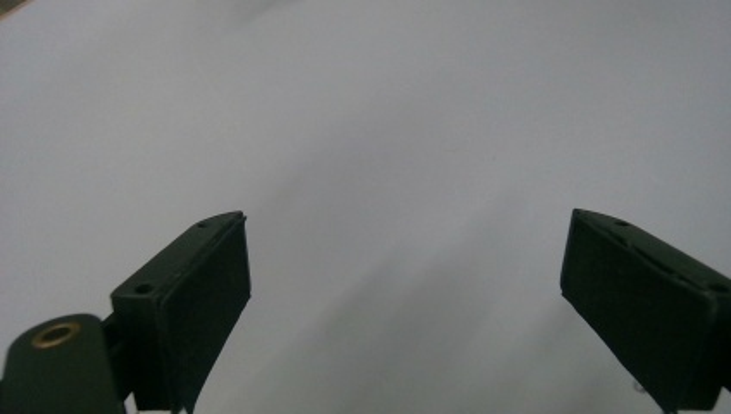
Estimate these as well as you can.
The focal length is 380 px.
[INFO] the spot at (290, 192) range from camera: 166 mm
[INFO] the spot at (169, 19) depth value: 249 mm
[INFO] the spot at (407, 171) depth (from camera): 159 mm
